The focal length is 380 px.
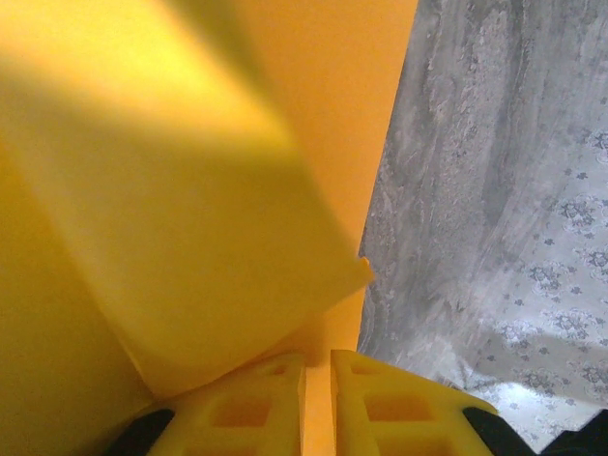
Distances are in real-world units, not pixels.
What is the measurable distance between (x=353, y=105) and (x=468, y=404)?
0.056 m

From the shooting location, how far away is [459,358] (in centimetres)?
39.9

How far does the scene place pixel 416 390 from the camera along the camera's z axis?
68mm

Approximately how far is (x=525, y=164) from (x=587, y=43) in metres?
0.087

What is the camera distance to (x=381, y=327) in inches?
5.76

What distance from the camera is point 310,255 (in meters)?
0.078

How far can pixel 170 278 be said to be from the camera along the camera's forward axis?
62 millimetres

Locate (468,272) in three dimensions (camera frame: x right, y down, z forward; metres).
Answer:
(0.104, 0.028, 0.237)

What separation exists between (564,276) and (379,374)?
0.657m

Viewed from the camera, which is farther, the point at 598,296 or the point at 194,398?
the point at 598,296

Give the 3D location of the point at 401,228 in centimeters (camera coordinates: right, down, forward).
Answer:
(3.1, 0.0, 12.1)

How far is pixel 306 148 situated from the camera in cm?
6.6

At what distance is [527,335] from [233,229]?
0.701 meters

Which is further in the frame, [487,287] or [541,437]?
[541,437]

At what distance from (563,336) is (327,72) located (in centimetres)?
70.1

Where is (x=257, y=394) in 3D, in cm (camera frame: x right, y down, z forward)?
(-0.9, 3.1, 7.0)

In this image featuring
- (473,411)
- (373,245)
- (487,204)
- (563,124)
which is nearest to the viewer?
(473,411)

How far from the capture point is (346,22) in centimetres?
6.1

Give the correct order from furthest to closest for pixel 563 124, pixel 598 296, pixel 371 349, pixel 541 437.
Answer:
pixel 541 437 > pixel 598 296 > pixel 563 124 > pixel 371 349

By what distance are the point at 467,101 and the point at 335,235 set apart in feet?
0.242

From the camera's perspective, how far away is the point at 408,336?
0.185 m

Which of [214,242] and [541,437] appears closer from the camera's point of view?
[214,242]

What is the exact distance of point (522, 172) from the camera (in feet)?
0.794
